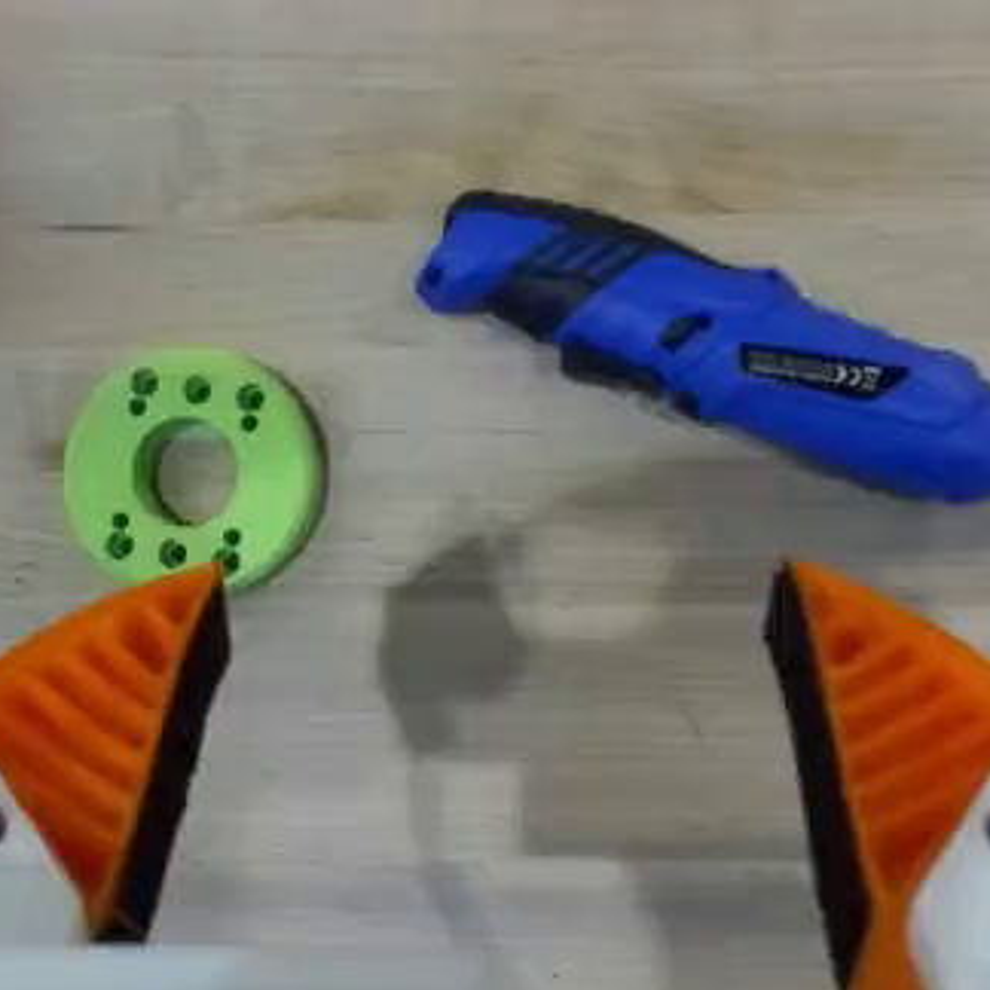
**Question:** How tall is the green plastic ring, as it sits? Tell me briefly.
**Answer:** The green plastic ring rises 2.1 centimetres from the tabletop.

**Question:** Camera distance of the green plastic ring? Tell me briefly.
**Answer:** From where the picture was taken, the green plastic ring is about 38.8 centimetres away.

